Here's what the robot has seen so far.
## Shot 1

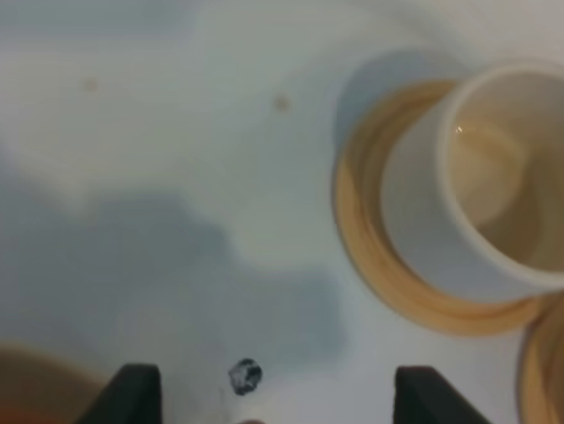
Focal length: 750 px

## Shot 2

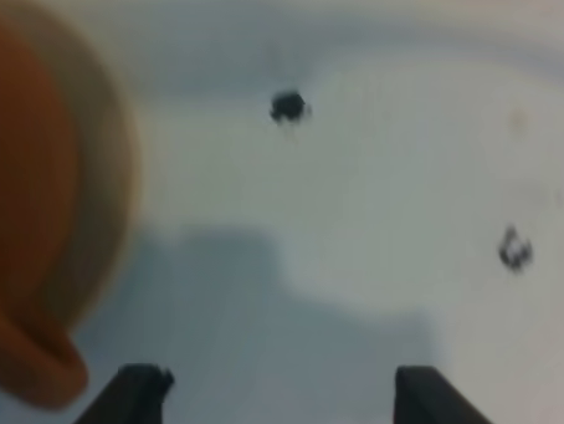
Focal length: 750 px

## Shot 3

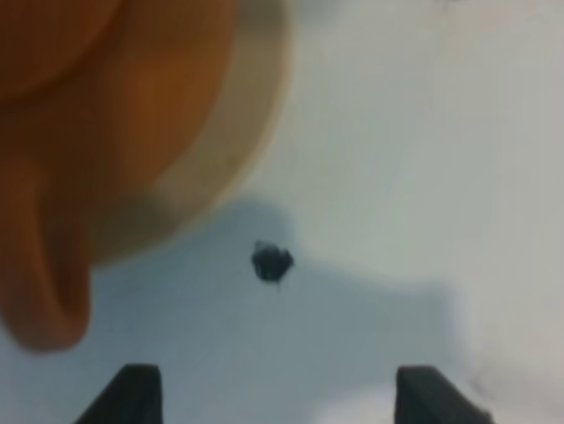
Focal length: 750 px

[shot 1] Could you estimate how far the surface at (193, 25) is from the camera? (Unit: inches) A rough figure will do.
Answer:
~8 inches
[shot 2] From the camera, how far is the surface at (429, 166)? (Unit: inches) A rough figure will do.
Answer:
~8 inches
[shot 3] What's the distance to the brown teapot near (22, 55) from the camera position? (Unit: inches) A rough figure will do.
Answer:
~5 inches
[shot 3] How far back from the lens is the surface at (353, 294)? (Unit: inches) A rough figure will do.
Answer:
~7 inches
